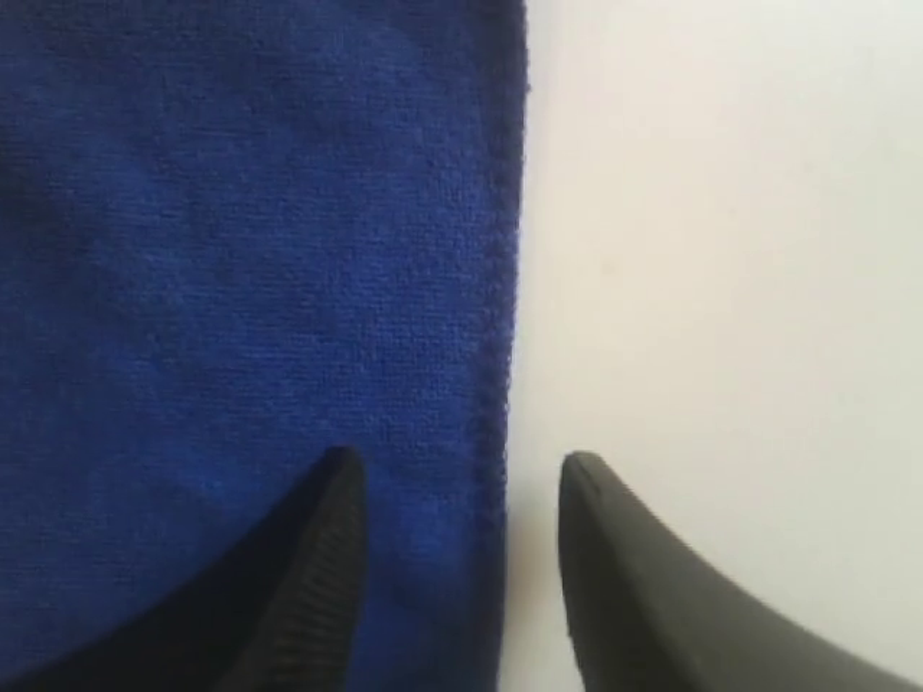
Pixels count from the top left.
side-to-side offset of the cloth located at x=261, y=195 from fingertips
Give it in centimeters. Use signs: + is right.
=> -3.4
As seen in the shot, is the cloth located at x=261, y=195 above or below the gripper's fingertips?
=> above
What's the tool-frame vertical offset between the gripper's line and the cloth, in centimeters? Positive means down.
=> -4.8
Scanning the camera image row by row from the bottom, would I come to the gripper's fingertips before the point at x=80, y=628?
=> no
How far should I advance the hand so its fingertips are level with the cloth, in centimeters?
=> 2.5
